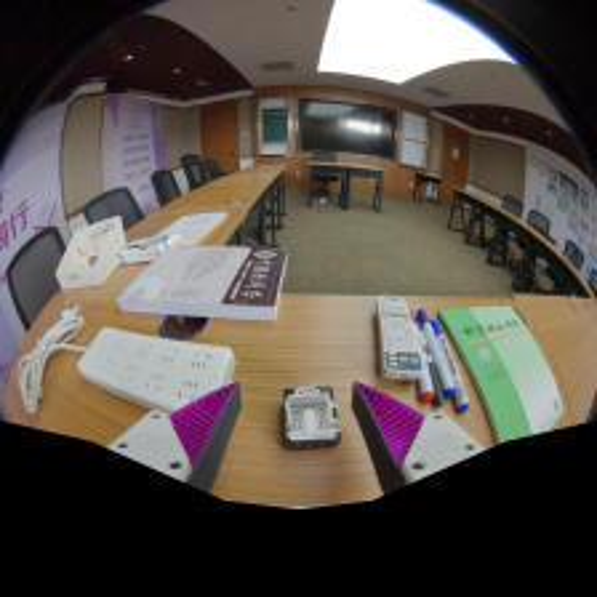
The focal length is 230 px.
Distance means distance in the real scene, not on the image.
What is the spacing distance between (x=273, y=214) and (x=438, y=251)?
6.431 ft

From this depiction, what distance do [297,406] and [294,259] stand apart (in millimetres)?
1940

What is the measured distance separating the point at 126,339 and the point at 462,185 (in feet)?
24.46

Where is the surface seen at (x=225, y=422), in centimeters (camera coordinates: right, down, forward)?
(-4.0, 6.7, 10.8)

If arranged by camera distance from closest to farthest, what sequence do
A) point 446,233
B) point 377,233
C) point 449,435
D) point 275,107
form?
point 449,435 → point 377,233 → point 446,233 → point 275,107

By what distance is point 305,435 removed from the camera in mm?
163

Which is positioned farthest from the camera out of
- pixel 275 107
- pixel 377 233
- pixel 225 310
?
pixel 275 107

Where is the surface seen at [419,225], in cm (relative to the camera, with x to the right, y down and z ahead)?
(189.5, -113.3, 318.1)

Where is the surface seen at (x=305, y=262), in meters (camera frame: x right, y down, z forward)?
(0.056, -0.307, 2.032)

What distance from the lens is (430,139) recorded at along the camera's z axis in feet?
13.67

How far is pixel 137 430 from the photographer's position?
72mm

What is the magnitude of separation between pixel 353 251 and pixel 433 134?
509.1 cm

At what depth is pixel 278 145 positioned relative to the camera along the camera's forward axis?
4.48 meters

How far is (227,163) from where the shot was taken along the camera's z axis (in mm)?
4754

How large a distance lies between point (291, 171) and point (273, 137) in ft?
3.20

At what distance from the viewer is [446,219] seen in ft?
12.34

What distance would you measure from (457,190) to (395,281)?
2483 mm

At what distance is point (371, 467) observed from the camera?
155 millimetres

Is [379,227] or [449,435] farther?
[379,227]

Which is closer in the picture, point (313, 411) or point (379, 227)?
point (313, 411)

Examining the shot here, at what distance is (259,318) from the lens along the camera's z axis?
0.31 m

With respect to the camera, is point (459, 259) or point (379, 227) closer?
point (459, 259)

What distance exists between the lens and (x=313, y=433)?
0.540ft
